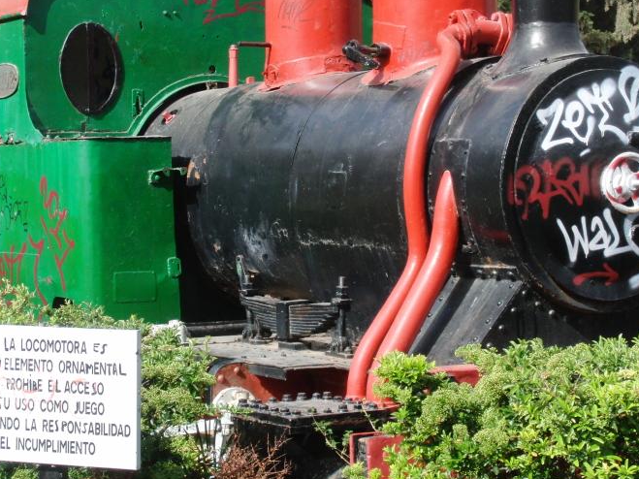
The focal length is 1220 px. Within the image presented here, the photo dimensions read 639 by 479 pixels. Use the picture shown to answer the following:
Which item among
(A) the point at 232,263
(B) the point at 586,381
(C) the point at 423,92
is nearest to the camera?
(B) the point at 586,381

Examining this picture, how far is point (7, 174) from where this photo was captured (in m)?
7.41

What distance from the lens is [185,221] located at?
7051 millimetres

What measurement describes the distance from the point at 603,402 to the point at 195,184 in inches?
133

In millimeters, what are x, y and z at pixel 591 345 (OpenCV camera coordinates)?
(1137, 444, 5145)

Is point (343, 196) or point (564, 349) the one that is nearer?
point (564, 349)

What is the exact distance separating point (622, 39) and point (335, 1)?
1354cm

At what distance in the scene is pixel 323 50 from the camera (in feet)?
22.2

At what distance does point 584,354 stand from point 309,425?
3.42ft

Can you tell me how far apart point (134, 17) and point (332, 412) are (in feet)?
13.0

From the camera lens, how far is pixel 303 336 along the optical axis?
608cm

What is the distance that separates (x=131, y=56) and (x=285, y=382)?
9.88 ft

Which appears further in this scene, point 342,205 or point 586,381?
point 342,205

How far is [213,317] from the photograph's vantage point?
24.1ft

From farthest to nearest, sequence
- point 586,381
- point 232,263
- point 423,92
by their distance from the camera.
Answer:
point 232,263 > point 423,92 > point 586,381

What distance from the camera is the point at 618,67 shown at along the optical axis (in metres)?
5.17

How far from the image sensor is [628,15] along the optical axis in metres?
19.4

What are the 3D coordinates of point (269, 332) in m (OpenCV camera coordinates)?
(-0.27, 0.49, 6.49)

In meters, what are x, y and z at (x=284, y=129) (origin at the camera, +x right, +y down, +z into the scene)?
(-0.18, -0.56, 6.21)

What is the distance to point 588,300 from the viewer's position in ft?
16.8

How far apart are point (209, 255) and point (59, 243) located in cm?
86

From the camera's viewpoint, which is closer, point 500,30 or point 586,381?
point 586,381

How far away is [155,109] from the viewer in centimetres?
786
